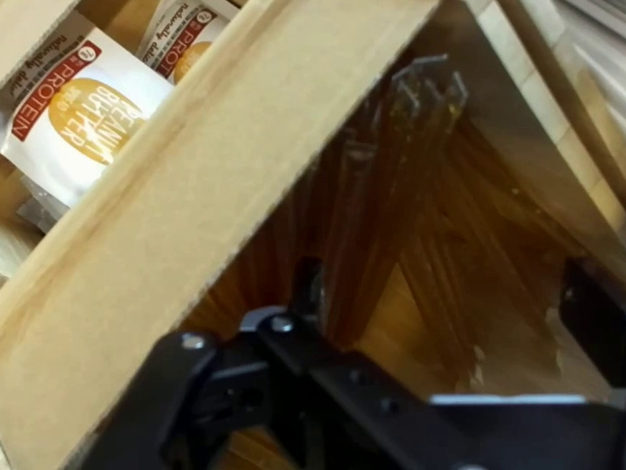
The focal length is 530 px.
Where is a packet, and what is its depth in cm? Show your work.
Position in the image: (82, 95)
Endpoints: (18, 168), (121, 46)
Size in the image = √((121 − 18)² + (168 − 46)²) = 160 px
Actual size ≈ 6.8 cm
Distance from the camera = focal length × actual size / size in the image = 530 × 6.8 / 160 = 22.5 cm
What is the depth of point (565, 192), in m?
0.177
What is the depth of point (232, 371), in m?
0.111
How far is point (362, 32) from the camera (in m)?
0.130
